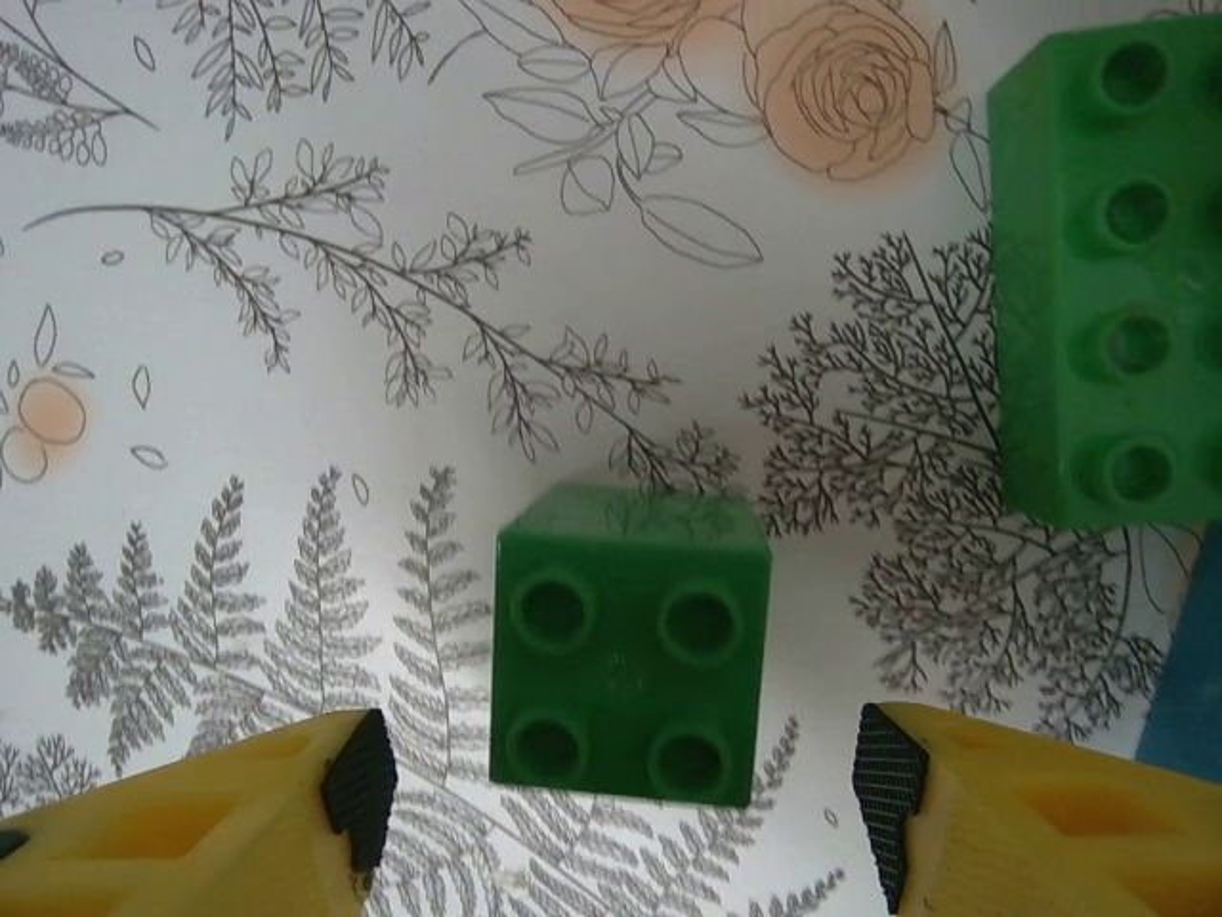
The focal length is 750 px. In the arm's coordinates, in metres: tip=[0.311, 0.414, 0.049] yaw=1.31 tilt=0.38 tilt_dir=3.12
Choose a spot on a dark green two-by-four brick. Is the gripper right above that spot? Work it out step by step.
Dark green two-by-four brick: at (1119, 287)
Spot straight below the gripper: (626, 742)
Gap right in the image: about 0.063 m
Gap up in the image: about 0.055 m
Image right, in the arm's axes = (cos(yaw), sin(yaw)) = (cos(1.31), sin(1.31)) = (0.258, 0.966)
Image up, in the arm's axes = (-sin(yaw), cos(yaw)) = (-0.966, 0.258)
Move = gap right * image right + gap up * image up = 0.063 * (0.258, 0.966) + 0.055 * (-0.966, 0.258) = (-0.037, 0.075) m
New position = tip + move = (0.311, 0.414) + (-0.037, 0.075) = (0.274, 0.489) m
Length of the move = sqrt((-0.037)^2 + 0.075^2) = 0.084 m
Lined up (within 0.02 m)? 0.084 >= 0.02, so no
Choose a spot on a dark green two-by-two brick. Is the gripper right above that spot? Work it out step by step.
Dark green two-by-two brick: at (631, 650)
Spot straight below the gripper: (626, 742)
Gap right in the image: about 0.001 m
Gap up in the image: about 0.014 m
Image right, in the arm's axes = (cos(yaw), sin(yaw)) = (cos(1.31), sin(1.31)) = (0.258, 0.966)
Image up, in the arm's axes = (-sin(yaw), cos(yaw)) = (-0.966, 0.258)
Move = gap right * image right + gap up * image up = 0.001 * (0.258, 0.966) + 0.014 * (-0.966, 0.258) = (-0.013, 0.005) m
New position = tip + move = (0.311, 0.414) + (-0.013, 0.005) = (0.298, 0.419) m
Length of the move = sqrt((-0.013)^2 + 0.005^2) = 0.014 m
Lined up (within 0.02 m)? 0.014 < 0.02, so yes
